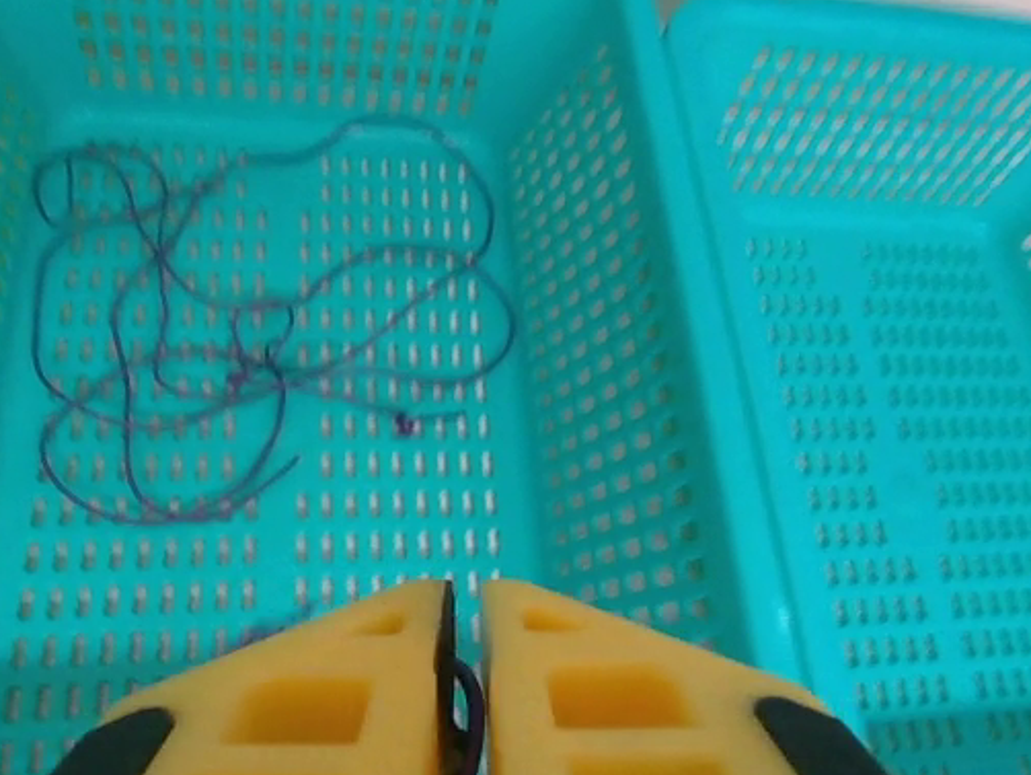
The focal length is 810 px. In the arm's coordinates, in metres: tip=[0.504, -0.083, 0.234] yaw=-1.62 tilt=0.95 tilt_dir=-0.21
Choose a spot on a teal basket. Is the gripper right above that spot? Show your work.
Teal basket: at (894, 167)
Spot straight below the gripper: (336, 700)
Offset right in the image ≈ 0.244 m
Offset up in the image ≈ 0.226 m
Image right, in the arm's axes = (cos(yaw), sin(yaw)) = (cos(-1.62), sin(-1.62)) = (-0.049, -0.999)
Image up, in the arm's axes = (-sin(yaw), cos(yaw)) = (0.999, -0.049)
Move = offset right · image right + offset up · image up = 0.244 · (-0.049, -0.999) + 0.226 · (0.999, -0.049) = (0.214, -0.255) m
Target = tip + move = (0.504, -0.083) + (0.214, -0.255) = (0.718, -0.338) m
Length of the move = √(0.214² + (-0.255)²) = 0.333 m
Lined up (within 0.02 m)? 0.333 ≥ 0.02, so no
